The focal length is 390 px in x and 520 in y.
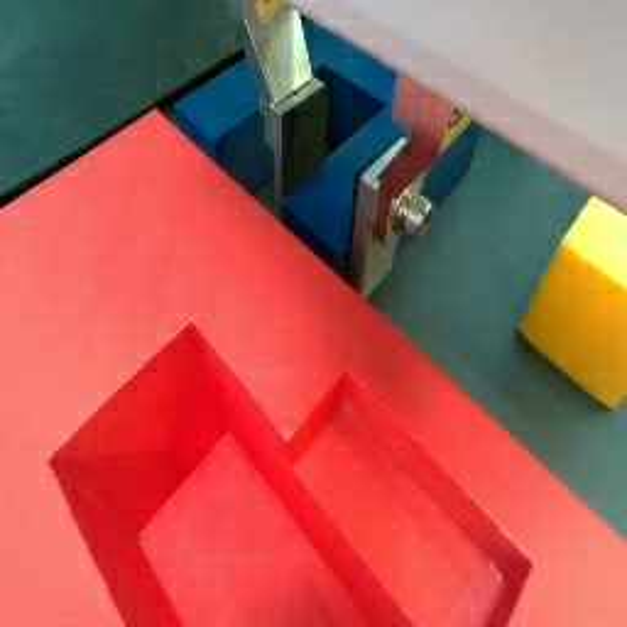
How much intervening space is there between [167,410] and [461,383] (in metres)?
0.100

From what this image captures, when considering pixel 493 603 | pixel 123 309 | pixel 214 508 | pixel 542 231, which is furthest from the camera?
pixel 542 231

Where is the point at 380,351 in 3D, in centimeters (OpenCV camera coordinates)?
(1.6, 0.6, 8.2)

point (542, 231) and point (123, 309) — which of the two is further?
point (542, 231)

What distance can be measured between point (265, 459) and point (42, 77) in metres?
0.187

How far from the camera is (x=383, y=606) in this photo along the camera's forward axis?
78 millimetres

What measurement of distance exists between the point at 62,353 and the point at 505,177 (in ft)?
0.640

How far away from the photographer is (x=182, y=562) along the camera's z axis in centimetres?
10.7

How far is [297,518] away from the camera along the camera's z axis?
0.105 m

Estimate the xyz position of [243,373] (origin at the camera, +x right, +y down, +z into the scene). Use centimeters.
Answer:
(-1.3, 0.9, 8.0)

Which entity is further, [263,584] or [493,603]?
[263,584]

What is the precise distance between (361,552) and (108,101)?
8.28 inches

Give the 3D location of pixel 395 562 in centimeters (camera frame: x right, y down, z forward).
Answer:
(1.7, 3.5, 7.2)

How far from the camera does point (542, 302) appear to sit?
0.132 m

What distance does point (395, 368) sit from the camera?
0.261 ft

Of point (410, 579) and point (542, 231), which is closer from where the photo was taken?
point (410, 579)

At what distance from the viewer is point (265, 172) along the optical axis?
21.1cm

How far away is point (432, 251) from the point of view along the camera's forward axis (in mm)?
168

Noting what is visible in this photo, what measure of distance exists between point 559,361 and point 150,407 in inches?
5.39

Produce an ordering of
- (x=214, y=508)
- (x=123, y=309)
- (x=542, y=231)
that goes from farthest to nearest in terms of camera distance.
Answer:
(x=542, y=231), (x=214, y=508), (x=123, y=309)

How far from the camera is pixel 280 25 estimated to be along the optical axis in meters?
0.135

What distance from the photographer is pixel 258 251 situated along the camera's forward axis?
0.314ft

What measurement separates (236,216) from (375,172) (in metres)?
0.050
